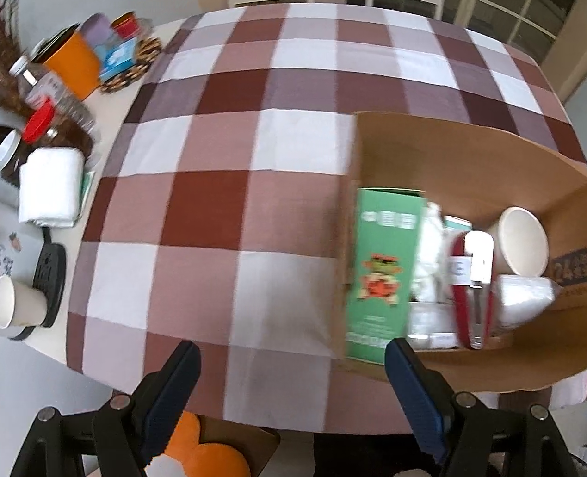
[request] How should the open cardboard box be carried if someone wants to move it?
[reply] Support it from underneath with both hands and keep it level so the loose items inside don't spill out.
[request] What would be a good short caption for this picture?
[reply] Open box of items on a checkered tablecloth
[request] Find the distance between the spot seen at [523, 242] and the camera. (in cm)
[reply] 21.2
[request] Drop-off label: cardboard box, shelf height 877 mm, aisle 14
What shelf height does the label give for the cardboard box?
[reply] 877 mm
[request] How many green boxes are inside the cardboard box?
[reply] There is one green box inside the cardboard box.
